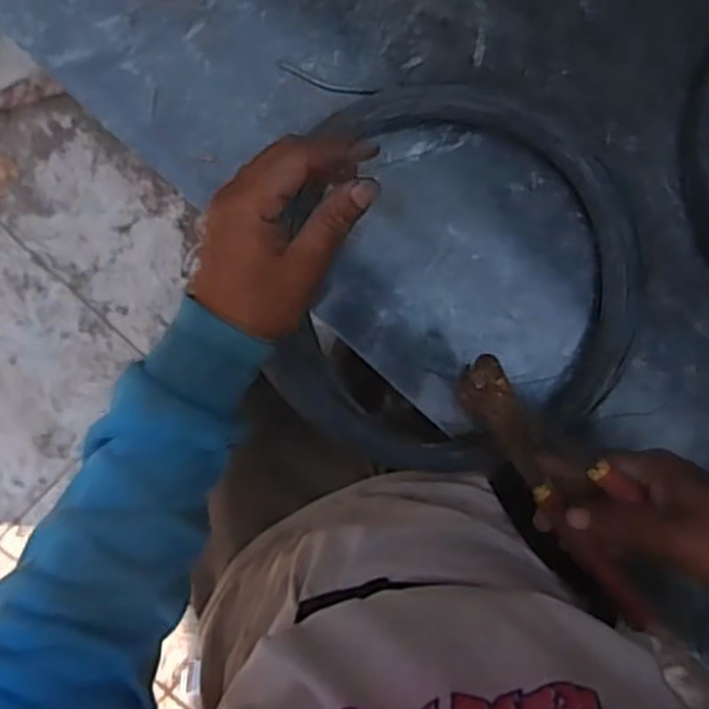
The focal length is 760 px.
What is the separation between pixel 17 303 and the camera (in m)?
1.36

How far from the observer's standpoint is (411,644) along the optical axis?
1.233 ft

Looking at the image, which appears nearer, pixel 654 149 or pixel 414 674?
pixel 414 674

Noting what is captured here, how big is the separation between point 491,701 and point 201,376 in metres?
0.21

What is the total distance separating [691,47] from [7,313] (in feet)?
3.87

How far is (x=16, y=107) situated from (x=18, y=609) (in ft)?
3.67

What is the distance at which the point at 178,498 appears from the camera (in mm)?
410

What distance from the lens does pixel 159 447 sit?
40.2 cm

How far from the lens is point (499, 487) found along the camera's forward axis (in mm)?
588

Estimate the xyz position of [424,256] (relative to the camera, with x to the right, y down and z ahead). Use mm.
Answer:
(58, -79, 588)

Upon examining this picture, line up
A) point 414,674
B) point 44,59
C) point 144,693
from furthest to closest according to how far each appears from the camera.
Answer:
point 44,59 > point 144,693 > point 414,674

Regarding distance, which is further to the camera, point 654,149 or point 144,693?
point 654,149

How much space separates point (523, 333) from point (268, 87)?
0.908ft

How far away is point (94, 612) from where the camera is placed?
1.293 ft

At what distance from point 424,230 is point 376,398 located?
136 millimetres

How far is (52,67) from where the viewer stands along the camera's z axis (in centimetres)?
57.3

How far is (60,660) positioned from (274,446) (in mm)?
311

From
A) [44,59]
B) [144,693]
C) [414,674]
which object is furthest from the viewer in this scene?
[44,59]

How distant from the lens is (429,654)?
0.36 metres

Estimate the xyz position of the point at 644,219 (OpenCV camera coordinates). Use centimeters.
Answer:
(23.4, -10.9, 57.3)

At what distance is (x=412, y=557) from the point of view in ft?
1.59

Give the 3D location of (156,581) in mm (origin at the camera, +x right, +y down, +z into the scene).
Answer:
(-95, 111, 409)
